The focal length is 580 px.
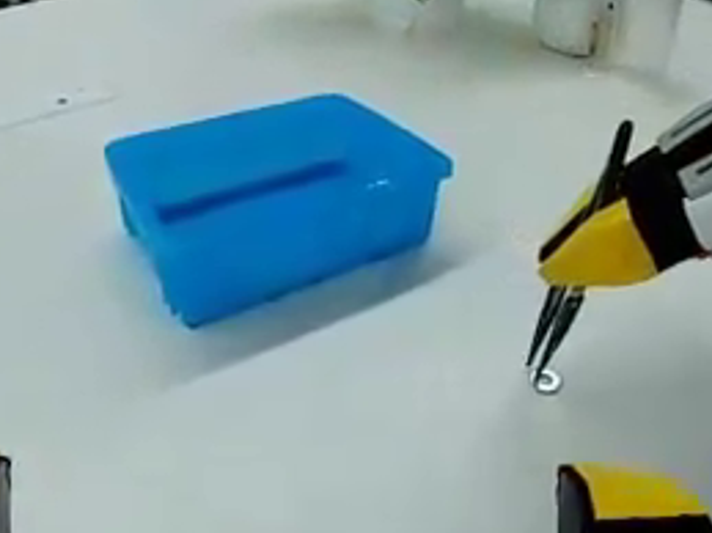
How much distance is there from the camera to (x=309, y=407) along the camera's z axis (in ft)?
0.804

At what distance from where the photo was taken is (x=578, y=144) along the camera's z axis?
0.466 metres

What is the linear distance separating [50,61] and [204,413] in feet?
1.742

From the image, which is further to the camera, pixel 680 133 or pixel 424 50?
pixel 424 50

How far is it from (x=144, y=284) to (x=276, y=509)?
149 mm

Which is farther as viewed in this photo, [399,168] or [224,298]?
[399,168]

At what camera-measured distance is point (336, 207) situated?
11.04 inches

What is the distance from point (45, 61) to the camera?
0.571 meters

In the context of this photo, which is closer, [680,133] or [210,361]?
[680,133]

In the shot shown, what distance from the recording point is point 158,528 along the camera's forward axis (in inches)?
7.57

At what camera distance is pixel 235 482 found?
21.3 centimetres

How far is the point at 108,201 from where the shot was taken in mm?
356

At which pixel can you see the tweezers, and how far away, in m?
[562,311], 0.238 m

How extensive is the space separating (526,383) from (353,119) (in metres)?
0.210

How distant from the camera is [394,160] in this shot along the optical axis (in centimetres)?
35.7

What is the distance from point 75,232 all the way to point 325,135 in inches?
7.03

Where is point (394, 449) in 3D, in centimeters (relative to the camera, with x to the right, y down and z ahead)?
(1.7, 7.6, 23.2)

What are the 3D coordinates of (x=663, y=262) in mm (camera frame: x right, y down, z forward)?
(112, 2, 190)
